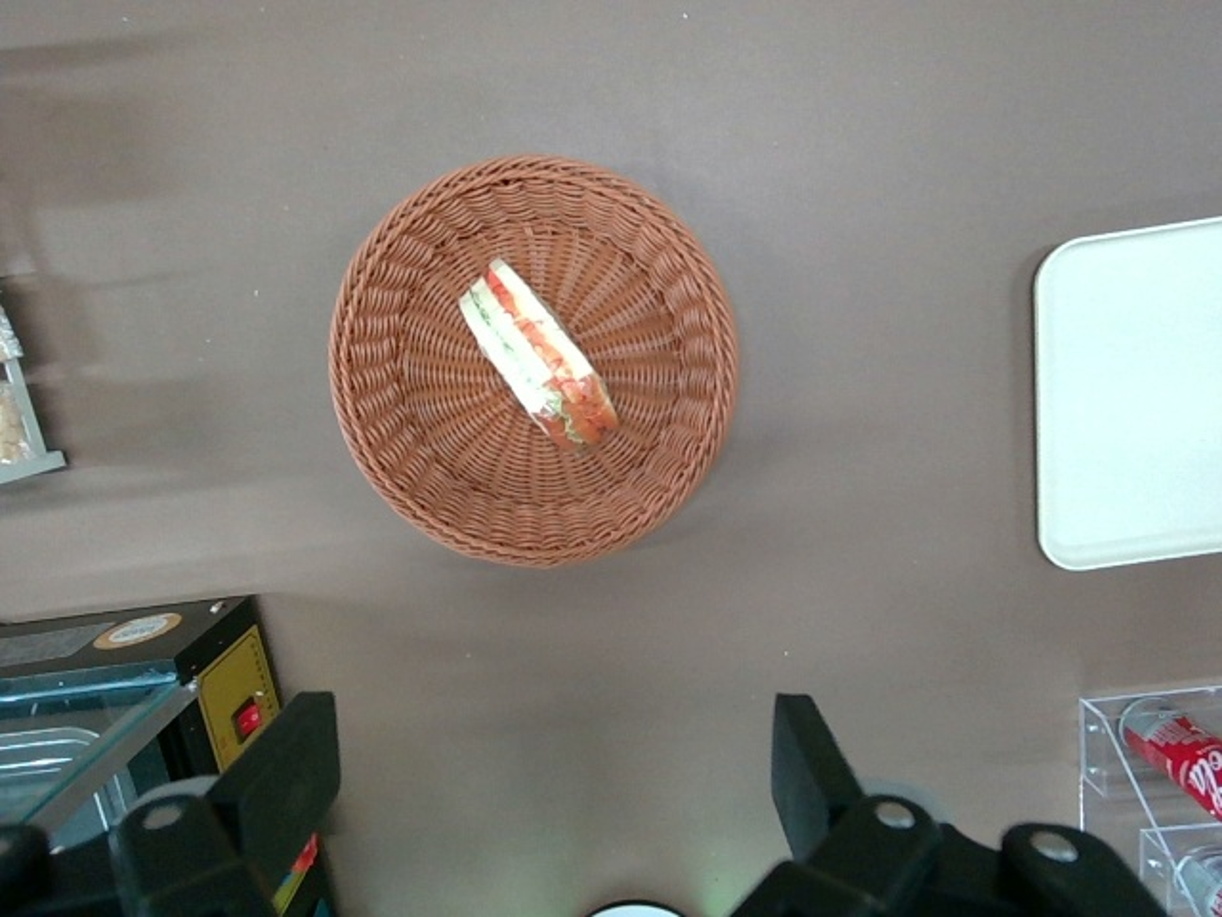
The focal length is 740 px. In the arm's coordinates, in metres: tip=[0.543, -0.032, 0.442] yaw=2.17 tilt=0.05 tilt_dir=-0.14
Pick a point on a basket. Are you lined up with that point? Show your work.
Basket: pixel (440, 434)
Where the gripper would land: (614, 425)
Error right in the picture ≈ -0.138 m
Error up in the picture ≈ -0.005 m
Picture right, in the arm's axes = (cos(yaw), sin(yaw)) = (cos(2.17), sin(2.17)) = (-0.564, 0.826)
Picture up, in the arm's axes = (-sin(yaw), cos(yaw)) = (-0.826, -0.564)
Move = error right · picture right + error up · picture up = -0.138 · (-0.564, 0.826) + (-0.005) · (-0.826, -0.564) = (0.082, -0.111) m
Goal = tip + move = (0.543, -0.032) + (0.082, -0.111) = (0.625, -0.143) m
Length of the move = √(0.082² + (-0.111)²) = 0.138 m
Lined up (within 0.02 m)? 0.138 ≥ 0.02, so no
